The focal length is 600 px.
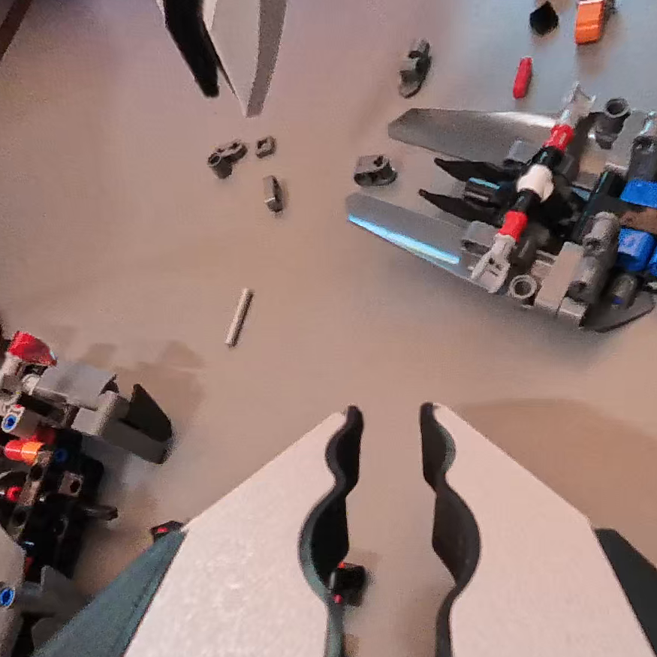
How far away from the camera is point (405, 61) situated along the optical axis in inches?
10.62

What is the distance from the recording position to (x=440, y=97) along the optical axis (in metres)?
0.262

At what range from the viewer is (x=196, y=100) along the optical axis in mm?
333

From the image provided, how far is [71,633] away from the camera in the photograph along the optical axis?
74mm

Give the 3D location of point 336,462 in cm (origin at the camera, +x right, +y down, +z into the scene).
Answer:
(0.2, 2.6, 11.0)

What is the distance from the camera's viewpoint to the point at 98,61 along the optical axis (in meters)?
0.390

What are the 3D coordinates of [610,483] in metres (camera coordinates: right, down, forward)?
(0.079, 0.044, 0.156)

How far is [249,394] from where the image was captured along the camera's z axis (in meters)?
0.227

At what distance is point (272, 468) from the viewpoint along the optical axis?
10.7cm

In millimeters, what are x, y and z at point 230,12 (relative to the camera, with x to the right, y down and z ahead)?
(-23, -76, 184)

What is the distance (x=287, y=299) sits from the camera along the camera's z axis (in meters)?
0.242

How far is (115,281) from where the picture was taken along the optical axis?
29.2 centimetres
